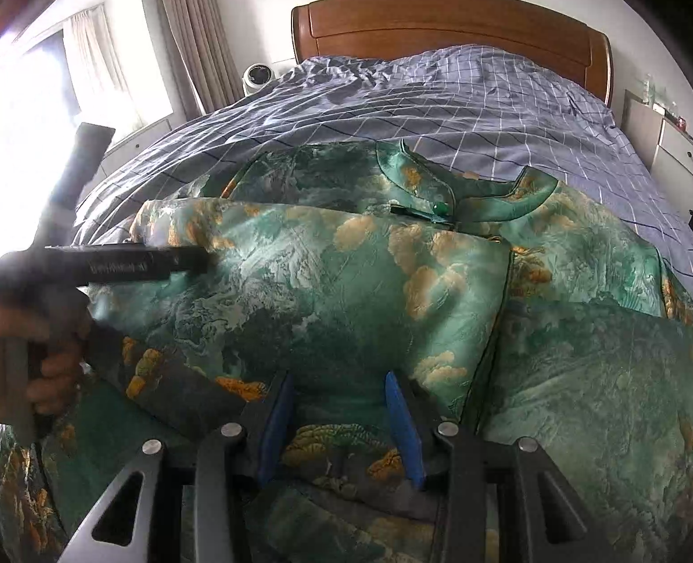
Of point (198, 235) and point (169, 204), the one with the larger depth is point (169, 204).
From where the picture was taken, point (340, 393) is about one hundred eleven millimetres away.
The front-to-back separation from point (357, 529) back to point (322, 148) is one hundred eighty millimetres.
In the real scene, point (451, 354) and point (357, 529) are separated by seventy-seven millimetres, point to point.
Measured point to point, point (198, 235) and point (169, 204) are seventy millimetres apart.
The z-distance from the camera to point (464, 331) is one hundred six millimetres.
